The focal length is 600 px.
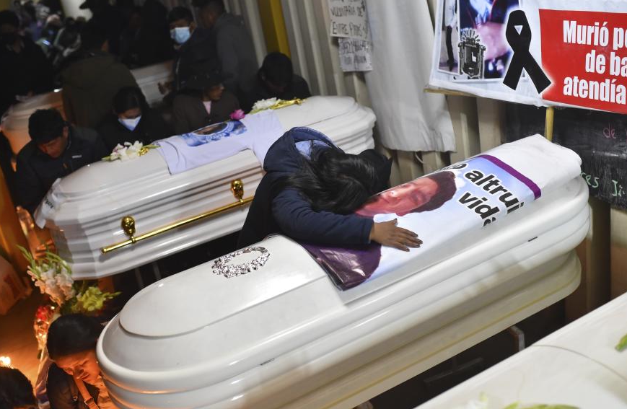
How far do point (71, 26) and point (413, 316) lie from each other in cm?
757

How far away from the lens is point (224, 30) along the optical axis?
4521 mm

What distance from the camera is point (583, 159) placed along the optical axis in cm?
226

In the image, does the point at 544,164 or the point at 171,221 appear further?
the point at 171,221

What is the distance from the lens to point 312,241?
195 centimetres

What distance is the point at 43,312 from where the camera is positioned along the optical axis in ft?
10.0

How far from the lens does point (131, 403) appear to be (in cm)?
174

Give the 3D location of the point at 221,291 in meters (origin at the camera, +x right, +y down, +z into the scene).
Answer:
(-0.28, 0.26, 1.81)

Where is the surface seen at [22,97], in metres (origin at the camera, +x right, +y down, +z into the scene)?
(-2.45, -0.90, 5.06)

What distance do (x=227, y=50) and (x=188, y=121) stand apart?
1061 millimetres

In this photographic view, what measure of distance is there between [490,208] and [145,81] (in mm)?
4107

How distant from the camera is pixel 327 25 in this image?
13.0 ft

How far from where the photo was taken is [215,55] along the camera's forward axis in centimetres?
448

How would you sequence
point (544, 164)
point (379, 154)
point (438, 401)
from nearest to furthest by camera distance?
point (438, 401), point (544, 164), point (379, 154)

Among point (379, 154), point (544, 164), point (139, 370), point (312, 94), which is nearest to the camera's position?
point (139, 370)

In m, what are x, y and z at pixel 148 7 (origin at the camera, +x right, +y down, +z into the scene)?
(-1.50, -1.79, 5.45)

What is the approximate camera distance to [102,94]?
4.22 meters

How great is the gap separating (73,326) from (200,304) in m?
0.52

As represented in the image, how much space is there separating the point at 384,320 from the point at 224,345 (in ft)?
1.65

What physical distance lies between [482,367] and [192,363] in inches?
54.8

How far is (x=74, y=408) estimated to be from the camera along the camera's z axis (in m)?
2.07

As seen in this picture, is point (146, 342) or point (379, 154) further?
point (379, 154)

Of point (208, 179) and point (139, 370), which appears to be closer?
point (139, 370)
